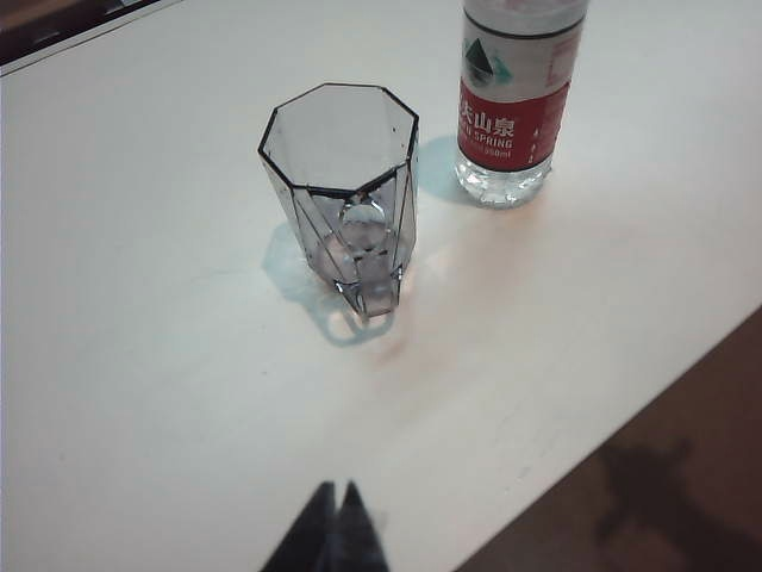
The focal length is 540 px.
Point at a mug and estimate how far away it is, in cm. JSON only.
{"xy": [343, 192], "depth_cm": 24.5}
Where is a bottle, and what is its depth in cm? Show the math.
Pixel: (512, 100)
Endpoints: (460, 100), (565, 105)
Size in the image = sqrt((565 - 460)^2 + (105 - 100)^2) = 105 px
Actual size: about 5.9 cm
Depth = focal length * actual size / size in the image = 540 * 5.9 / 105 = 30.3 cm
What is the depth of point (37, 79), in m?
0.481
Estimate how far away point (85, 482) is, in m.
0.283
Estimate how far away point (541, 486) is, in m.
0.267
